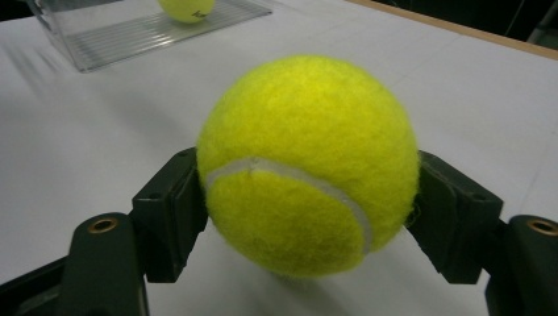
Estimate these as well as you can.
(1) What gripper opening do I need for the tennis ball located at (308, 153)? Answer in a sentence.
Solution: The physical width of the tennis ball located at (308, 153) comes out to 53mm.
